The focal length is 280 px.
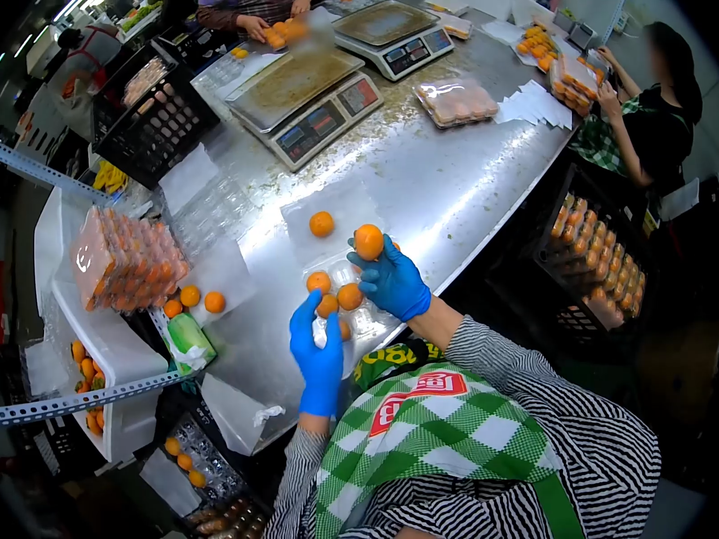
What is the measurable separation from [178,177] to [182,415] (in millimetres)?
700

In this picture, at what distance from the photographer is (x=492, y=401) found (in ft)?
0.659

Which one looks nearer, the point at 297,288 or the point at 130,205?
the point at 297,288

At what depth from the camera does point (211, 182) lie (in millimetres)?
683

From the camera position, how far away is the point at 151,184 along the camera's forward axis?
68.1cm

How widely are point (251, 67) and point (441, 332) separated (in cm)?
105.3

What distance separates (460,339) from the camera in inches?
14.29

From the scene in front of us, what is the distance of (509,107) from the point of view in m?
0.646

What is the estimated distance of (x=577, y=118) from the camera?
25.82 inches

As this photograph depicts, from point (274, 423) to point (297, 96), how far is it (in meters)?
0.822

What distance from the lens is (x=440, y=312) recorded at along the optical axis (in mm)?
383

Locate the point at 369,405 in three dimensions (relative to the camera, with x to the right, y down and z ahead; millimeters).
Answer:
(14, 170, 315)

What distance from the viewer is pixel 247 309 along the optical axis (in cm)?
61.8

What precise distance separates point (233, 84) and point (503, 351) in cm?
109.9

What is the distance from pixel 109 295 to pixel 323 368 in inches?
20.30

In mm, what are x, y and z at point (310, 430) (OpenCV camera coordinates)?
(-68, 225, 334)

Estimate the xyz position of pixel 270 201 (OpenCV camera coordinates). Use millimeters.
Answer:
(-224, -172, 655)

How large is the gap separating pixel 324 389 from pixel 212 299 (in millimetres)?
382

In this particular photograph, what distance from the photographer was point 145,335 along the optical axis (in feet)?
1.847

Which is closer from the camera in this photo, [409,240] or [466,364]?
[466,364]

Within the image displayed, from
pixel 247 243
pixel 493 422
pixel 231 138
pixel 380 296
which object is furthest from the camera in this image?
pixel 231 138

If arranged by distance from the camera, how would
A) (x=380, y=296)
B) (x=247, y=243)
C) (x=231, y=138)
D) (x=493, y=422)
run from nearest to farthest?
(x=493, y=422), (x=380, y=296), (x=247, y=243), (x=231, y=138)
